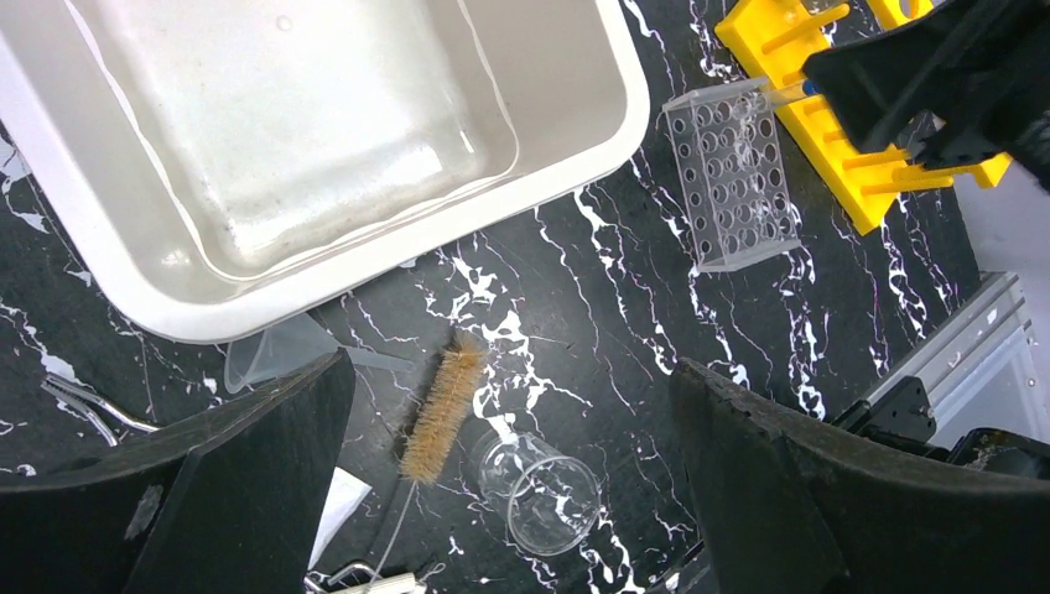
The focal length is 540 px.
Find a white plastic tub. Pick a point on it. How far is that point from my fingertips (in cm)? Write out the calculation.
Where the fingertips would meet: at (506, 366), depth ≈ 14.9 cm
White plastic tub: at (271, 142), depth ≈ 30.3 cm
Forward = object depth - fingertip depth = 30.3 - 14.9 = 15.4 cm
Right of the fingertips ≈ -13.6 cm
Down from the fingertips ≈ -10.8 cm
Total distance = √(forward² + right² + down²) = √(15.4² + (-13.6)² + (-10.8)²) = 23.2 cm
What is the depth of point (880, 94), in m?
0.275
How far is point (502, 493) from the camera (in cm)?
36.7
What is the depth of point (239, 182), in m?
0.297
